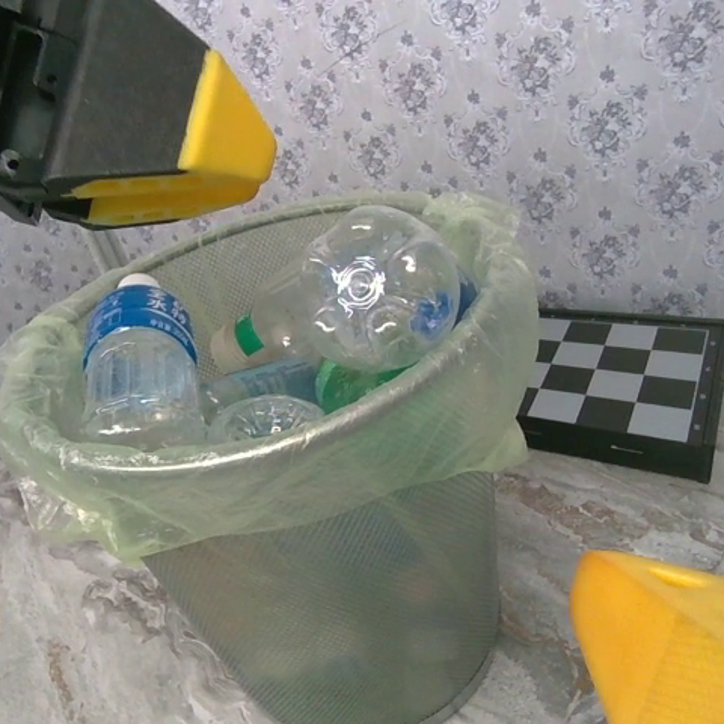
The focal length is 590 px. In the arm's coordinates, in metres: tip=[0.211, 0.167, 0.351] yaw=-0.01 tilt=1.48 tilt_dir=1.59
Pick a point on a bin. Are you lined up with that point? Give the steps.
Bin: pixel (305, 604)
Spot straight below the gripper: below the image
Offset right in the image ≈ -0.036 m
Offset up in the image ≈ 0.123 m
Image right, in the arm's axes = (cos(yaw), sin(yaw)) = (cos(-0.01), sin(-0.01)) = (1.000, -0.010)
Image up, in the arm's axes = (-sin(yaw), cos(yaw)) = (0.010, 1.000)
Move = offset right × image right + offset up × image up = -0.036 × (1.000, -0.010) + 0.123 × (0.010, 1.000) = (-0.035, 0.123) m
Target = tip + move = (0.211, 0.167) + (-0.035, 0.123) = (0.176, 0.290) m
Distance to move = √((-0.035)² + 0.123²) = 0.128 m
Lined up (within 0.02 m)? 0.128 ≥ 0.02, so no
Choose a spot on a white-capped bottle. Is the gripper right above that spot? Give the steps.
White-capped bottle: pixel (142, 362)
Spot straight below the gripper: below the image
Offset right in the image ≈ -0.084 m
Offset up in the image ≈ 0.189 m
Image right, in the arm's axes = (cos(yaw), sin(yaw)) = (cos(-0.01), sin(-0.01)) = (1.000, -0.010)
Image up, in the arm's axes = (-sin(yaw), cos(yaw)) = (0.010, 1.000)
Move = offset right × image right + offset up × image up = -0.084 × (1.000, -0.010) + 0.189 × (0.010, 1.000) = (-0.082, 0.190) m
Target = tip + move = (0.211, 0.167) + (-0.082, 0.190) = (0.129, 0.357) m
Distance to move = √((-0.082)² + 0.190²) = 0.207 m
Lined up (within 0.02 m)? 0.207 ≥ 0.02, so no
